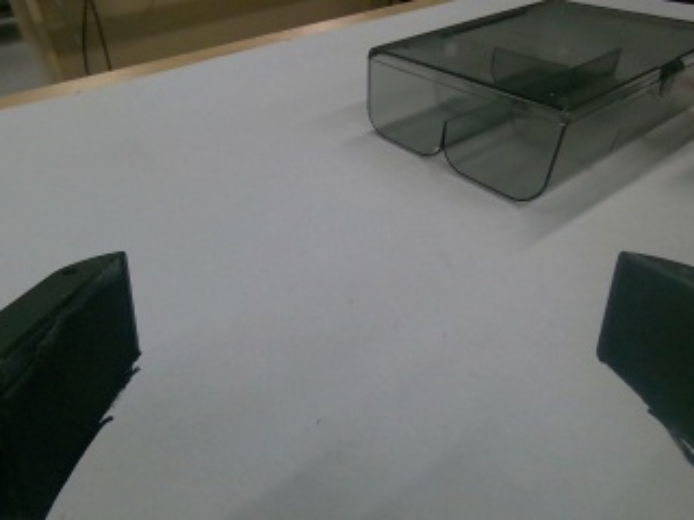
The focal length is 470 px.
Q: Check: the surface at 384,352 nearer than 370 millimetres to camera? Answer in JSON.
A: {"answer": true}
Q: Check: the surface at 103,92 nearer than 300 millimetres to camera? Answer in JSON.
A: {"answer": false}
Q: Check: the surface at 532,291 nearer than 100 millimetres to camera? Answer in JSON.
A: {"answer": false}
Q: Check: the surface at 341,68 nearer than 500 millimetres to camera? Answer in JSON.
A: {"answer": true}
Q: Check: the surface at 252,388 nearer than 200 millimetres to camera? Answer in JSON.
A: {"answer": true}
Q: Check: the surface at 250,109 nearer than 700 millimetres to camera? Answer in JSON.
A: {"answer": true}
